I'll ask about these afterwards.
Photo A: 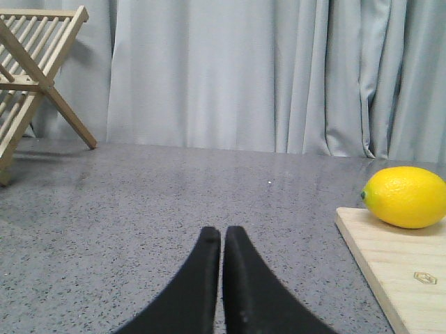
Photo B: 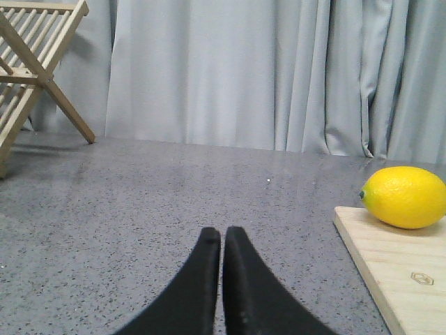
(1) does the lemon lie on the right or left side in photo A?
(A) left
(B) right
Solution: B
